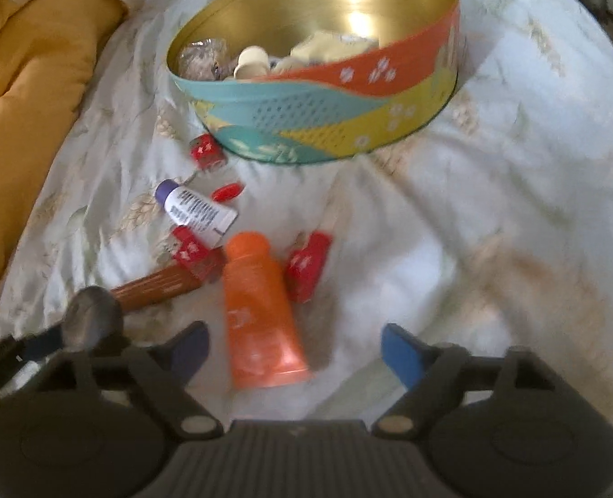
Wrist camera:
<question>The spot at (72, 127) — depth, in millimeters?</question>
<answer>Approx. 371 mm.</answer>
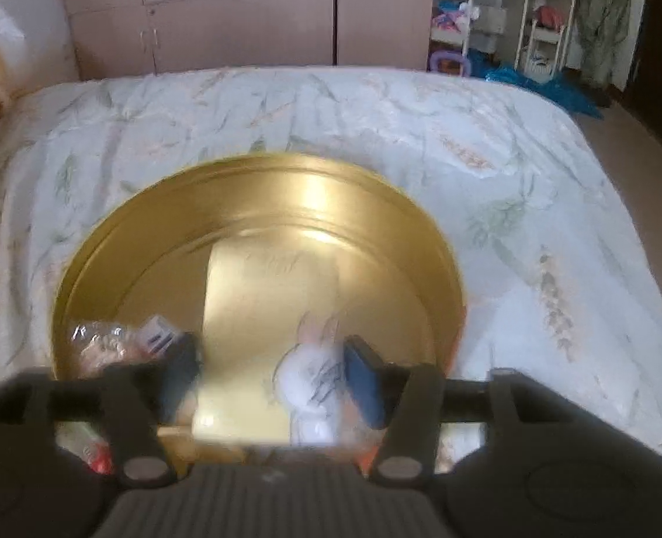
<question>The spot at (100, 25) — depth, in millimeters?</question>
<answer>Approx. 1515 mm.</answer>
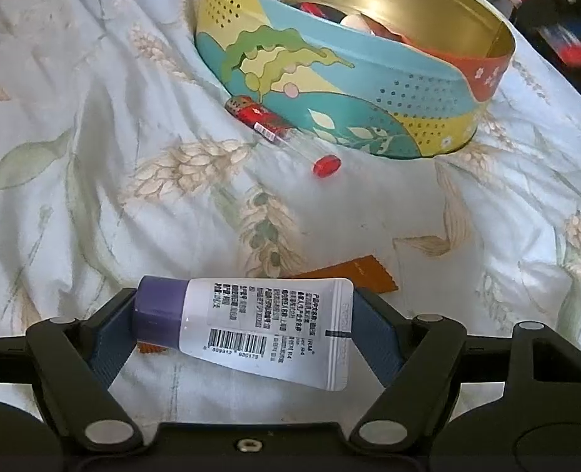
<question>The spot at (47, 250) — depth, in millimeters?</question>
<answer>Approx. 182 mm.</answer>
